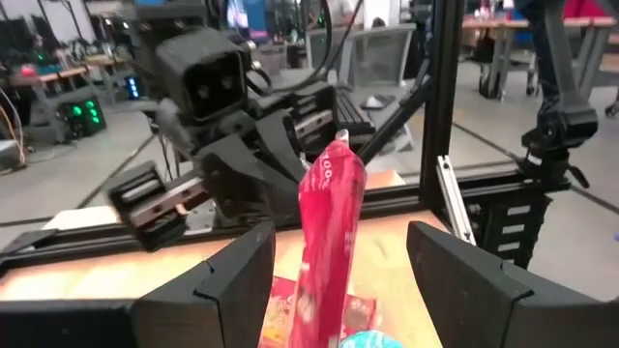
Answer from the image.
| lateral move to align with the bag @ column 329, row 232 | 0.1 inches left |
| depth at the bag @ column 329, row 232 | 5.3 inches |
